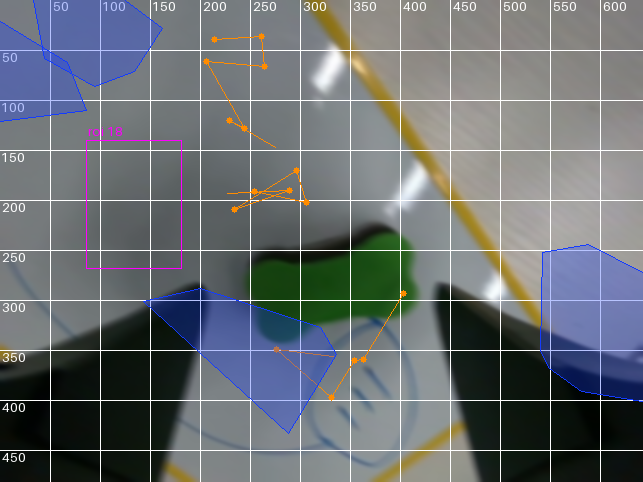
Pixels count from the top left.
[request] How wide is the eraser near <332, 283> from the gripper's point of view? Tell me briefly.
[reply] About 1.4 inches.
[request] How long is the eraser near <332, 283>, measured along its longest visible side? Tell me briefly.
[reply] 2.8 inches or so.
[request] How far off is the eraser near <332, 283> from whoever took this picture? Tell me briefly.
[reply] Looks like 6.8 inches.
